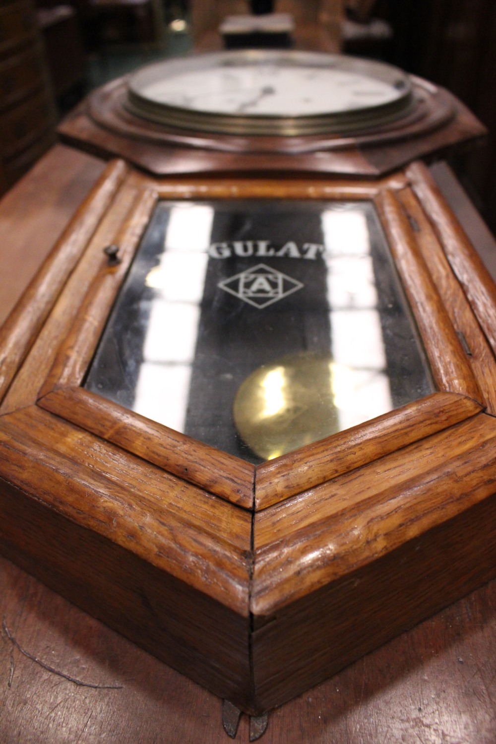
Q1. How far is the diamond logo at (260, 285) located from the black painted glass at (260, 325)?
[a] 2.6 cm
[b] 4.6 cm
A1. [b]

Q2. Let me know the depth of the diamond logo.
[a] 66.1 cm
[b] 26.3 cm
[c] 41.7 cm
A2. [a]

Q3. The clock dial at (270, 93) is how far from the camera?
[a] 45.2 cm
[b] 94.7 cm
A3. [b]

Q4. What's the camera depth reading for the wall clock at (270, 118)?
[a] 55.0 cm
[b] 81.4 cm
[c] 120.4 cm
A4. [b]

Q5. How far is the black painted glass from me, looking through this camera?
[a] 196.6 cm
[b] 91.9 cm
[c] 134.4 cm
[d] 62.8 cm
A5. [d]

